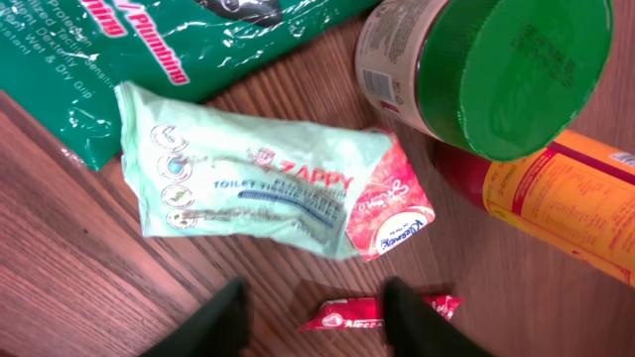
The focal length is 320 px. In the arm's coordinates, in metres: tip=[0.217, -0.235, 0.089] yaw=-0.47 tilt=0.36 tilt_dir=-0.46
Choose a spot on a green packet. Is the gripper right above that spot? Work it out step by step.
Green packet: pixel (232, 174)
Going straight down, the gripper lands at: (267, 192)
Error right in the picture ~ -0.015 m
Error up in the picture ~ 0.012 m
Picture right, in the arm's axes = (cos(yaw), sin(yaw)) = (cos(-0.47), sin(-0.47)) = (0.892, -0.453)
Picture up, in the arm's axes = (-sin(yaw), cos(yaw)) = (0.453, 0.892)
Move = error right * picture right + error up * picture up = -0.015 * (0.892, -0.453) + 0.012 * (0.453, 0.892) = (-0.008, 0.017) m
New position = tip + move = (0.217, -0.235) + (-0.008, 0.017) = (0.209, -0.218) m
Distance to move = sqrt((-0.008)**2 + 0.017**2) = 0.019 m
Lined up (within 0.02 m)? 0.019 < 0.02, so yes
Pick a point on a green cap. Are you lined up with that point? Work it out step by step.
Green cap: pixel (514, 55)
Going straight down, the gripper lands at: (267, 192)
Error right in the picture ~ 0.075 m
Error up in the picture ~ 0.064 m
Picture right, in the arm's axes = (cos(yaw), sin(yaw)) = (cos(-0.47), sin(-0.47)) = (0.892, -0.453)
Picture up, in the arm's axes = (-sin(yaw), cos(yaw)) = (0.453, 0.892)
Move = error right * picture right + error up * picture up = 0.075 * (0.892, -0.453) + 0.064 * (0.453, 0.892) = (0.096, 0.023) m
New position = tip + move = (0.217, -0.235) + (0.096, 0.023) = (0.313, -0.212) m
Distance to move = sqrt(0.096**2 + 0.023**2) = 0.099 m
Lined up (within 0.02 m)? 0.099 >= 0.02, so no
